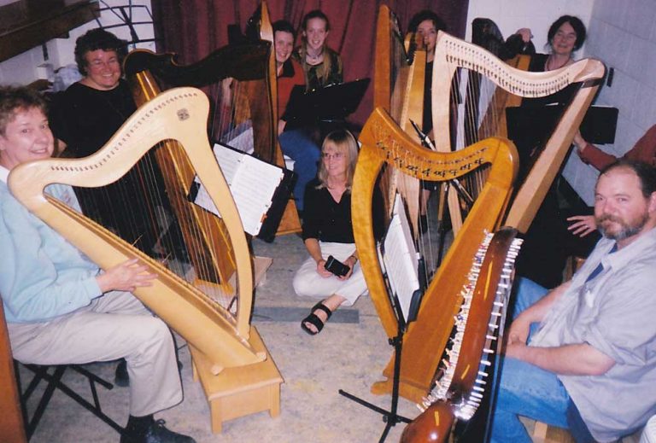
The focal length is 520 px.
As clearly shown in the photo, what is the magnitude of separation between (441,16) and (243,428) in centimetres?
393

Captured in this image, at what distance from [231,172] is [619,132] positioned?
2.97m

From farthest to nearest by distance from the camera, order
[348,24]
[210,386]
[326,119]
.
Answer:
[348,24] → [326,119] → [210,386]

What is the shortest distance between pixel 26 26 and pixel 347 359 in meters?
2.58

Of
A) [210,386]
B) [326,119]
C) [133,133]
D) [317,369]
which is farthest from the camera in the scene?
[326,119]

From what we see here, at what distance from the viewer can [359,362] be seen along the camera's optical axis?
2.68 metres

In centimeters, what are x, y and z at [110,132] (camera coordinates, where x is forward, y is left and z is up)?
(295, 124, 51)

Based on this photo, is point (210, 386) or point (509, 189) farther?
point (210, 386)

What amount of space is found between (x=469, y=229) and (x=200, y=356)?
50.7 inches

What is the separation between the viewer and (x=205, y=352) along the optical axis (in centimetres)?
213

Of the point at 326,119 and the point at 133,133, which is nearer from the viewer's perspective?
the point at 133,133

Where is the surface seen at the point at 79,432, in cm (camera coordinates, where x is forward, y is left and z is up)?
(226, 108, -92)

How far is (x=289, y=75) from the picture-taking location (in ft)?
12.7

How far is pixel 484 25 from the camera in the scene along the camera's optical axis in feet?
12.3

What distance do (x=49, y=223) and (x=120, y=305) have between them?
80 centimetres

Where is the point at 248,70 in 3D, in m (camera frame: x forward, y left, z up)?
(2.12, 0.33, 0.62)

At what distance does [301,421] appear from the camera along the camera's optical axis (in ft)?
7.69

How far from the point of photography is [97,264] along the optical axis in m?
1.80

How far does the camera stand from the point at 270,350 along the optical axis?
9.04ft

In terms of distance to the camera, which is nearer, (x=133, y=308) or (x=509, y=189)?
(x=509, y=189)

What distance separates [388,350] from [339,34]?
3151 millimetres

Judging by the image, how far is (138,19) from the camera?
15.7 feet

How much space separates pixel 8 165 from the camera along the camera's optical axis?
6.15 ft
